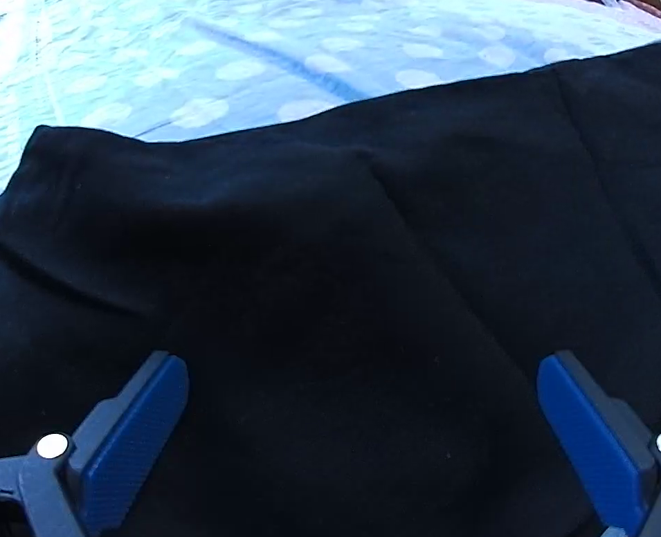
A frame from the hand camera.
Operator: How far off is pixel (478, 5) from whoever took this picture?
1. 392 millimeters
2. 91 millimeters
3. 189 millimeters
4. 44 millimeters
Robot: 1
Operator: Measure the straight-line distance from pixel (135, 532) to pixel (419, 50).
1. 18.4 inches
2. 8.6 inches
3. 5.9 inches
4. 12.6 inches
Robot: 4
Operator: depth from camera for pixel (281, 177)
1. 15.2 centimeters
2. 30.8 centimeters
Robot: 1
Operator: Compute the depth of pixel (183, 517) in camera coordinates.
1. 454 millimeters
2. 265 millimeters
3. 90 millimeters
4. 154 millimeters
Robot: 3
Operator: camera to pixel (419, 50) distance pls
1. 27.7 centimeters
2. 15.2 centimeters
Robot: 1
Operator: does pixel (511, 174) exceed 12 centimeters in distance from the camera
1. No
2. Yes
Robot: 2
